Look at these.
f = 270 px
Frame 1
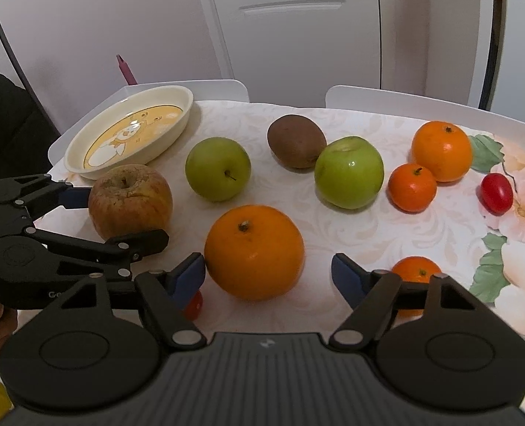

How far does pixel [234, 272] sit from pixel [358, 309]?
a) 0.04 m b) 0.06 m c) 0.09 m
c)

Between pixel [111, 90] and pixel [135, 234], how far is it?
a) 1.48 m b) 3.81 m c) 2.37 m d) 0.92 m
d)

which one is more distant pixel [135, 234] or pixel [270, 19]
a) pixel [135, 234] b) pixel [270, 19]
b)

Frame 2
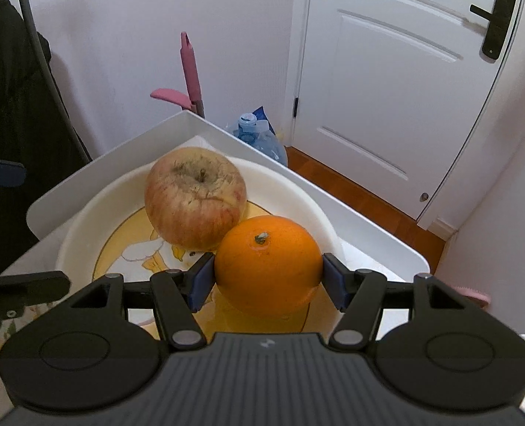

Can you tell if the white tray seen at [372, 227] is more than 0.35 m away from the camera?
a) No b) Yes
a)

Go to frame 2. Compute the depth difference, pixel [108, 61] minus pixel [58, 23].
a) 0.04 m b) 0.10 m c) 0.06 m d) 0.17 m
d)

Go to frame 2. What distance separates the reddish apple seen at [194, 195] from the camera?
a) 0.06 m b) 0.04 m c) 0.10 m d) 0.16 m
d)

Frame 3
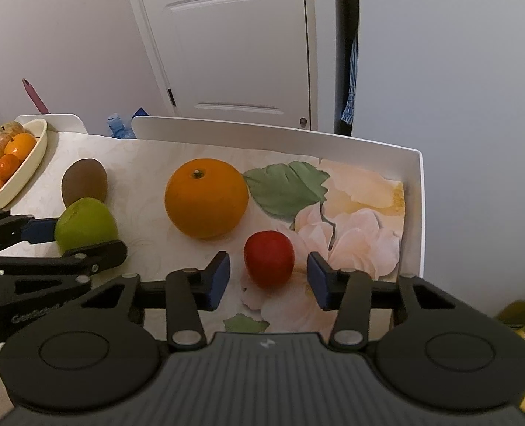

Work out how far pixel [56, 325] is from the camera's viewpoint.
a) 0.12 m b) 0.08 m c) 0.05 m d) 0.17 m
c)

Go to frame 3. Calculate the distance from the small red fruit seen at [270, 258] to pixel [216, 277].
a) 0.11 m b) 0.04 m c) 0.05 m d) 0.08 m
c)

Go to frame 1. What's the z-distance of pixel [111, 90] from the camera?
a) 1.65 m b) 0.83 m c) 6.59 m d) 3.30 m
b)

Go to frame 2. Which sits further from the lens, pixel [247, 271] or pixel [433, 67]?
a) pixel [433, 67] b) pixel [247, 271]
a)

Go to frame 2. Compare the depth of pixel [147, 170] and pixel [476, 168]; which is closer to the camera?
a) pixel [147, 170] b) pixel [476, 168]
a)

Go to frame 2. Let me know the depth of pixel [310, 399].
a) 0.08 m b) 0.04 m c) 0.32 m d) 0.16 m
b)

